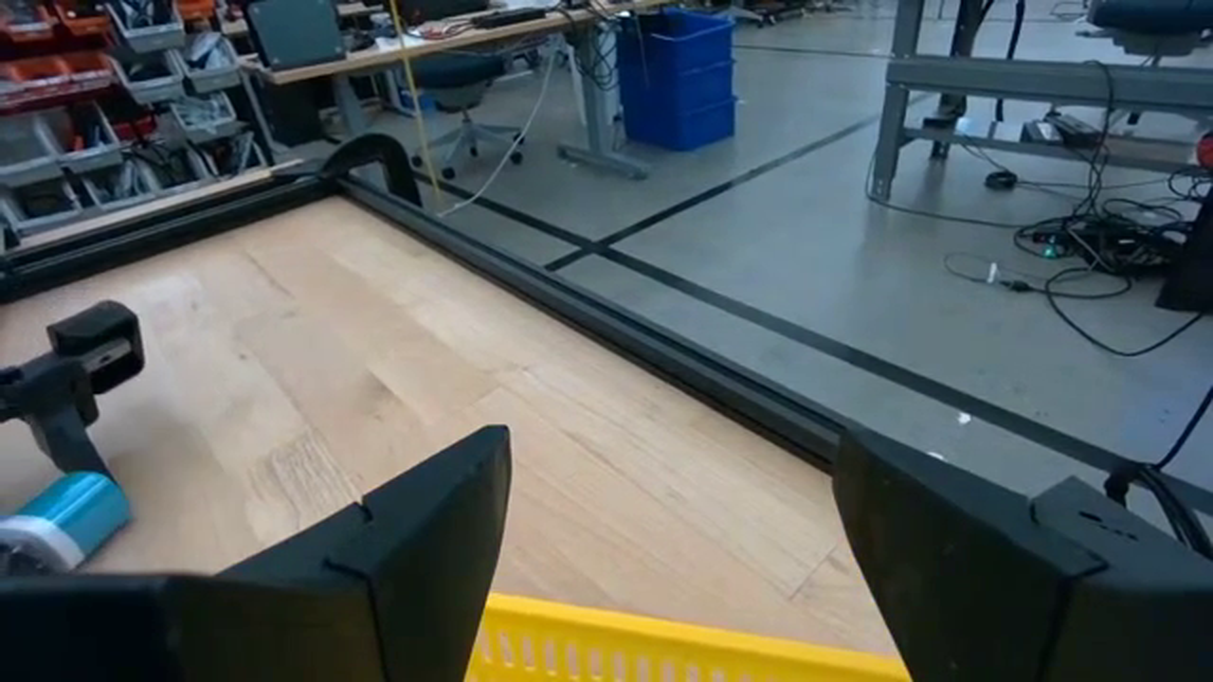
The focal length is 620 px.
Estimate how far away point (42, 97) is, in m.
1.675
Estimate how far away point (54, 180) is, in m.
1.722
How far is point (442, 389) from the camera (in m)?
0.360
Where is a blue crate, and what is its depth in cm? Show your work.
Location: (668, 129)
Opposite edges: (627, 132), (734, 122)
Size in pixels = sqrt((734 - 627)^2 + (132 - 122)^2) = 107 px
Physical size: about 60.2 cm
Distance = focal length * physical size / size in pixels = 620 * 60.2 / 107 = 348.8 cm
